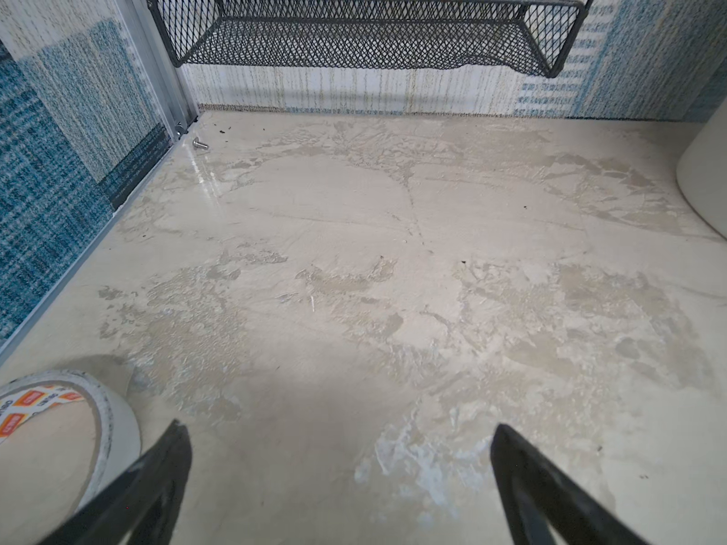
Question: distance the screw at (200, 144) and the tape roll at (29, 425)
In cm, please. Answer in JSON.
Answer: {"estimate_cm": 26.9}

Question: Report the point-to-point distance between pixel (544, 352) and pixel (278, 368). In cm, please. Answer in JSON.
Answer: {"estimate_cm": 15.9}

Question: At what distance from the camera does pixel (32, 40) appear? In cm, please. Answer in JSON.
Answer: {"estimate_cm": 22.7}

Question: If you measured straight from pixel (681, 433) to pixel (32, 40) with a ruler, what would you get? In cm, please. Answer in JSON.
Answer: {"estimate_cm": 50.9}

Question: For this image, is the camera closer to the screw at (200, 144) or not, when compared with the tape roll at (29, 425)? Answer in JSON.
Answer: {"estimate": false}

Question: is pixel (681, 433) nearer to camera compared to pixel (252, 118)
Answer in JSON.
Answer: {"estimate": true}

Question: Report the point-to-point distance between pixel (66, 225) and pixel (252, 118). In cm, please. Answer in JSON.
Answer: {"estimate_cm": 22.2}

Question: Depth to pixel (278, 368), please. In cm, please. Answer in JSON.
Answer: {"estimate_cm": 18.0}

